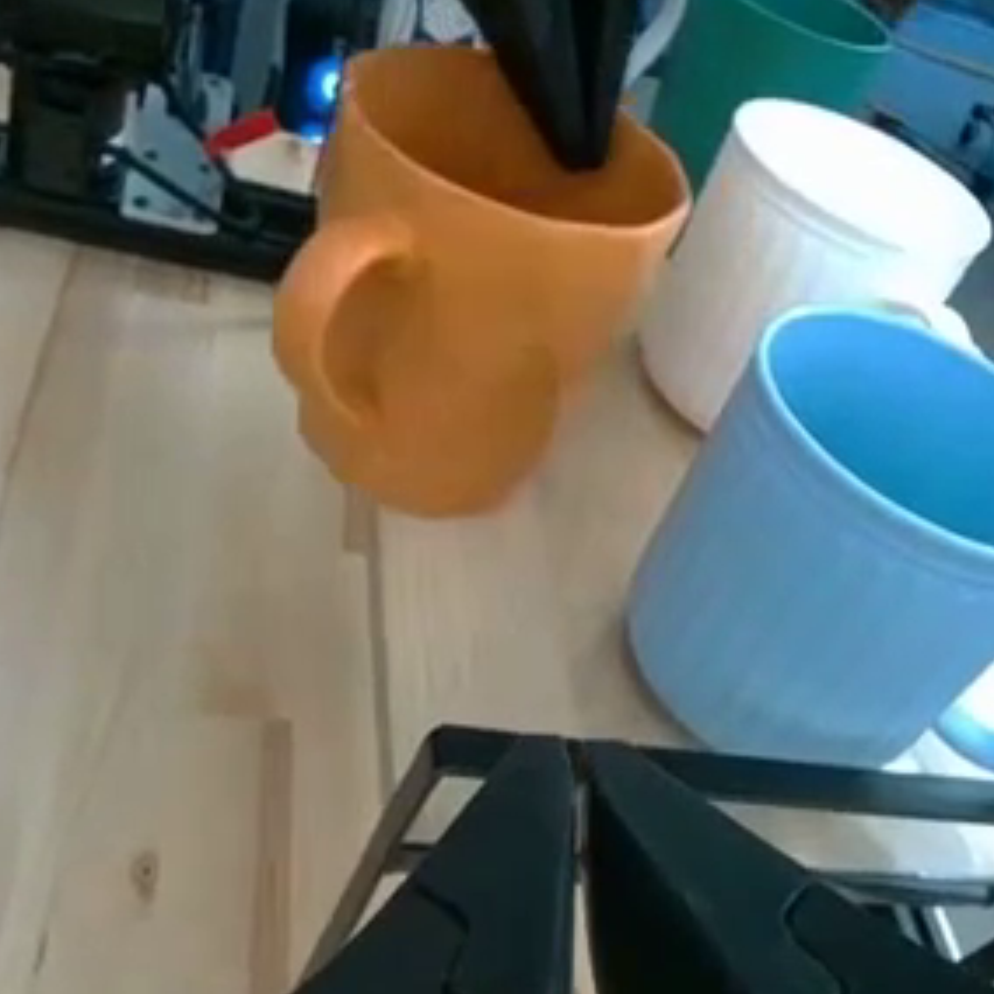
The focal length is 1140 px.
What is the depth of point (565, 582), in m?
0.313
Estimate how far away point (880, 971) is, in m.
0.064
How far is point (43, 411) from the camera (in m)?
0.505
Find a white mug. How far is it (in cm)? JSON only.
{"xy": [834, 225], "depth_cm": 31.8}
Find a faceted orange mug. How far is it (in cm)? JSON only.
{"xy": [470, 278], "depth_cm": 26.2}
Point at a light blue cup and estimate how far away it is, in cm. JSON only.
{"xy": [890, 519], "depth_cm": 21.9}
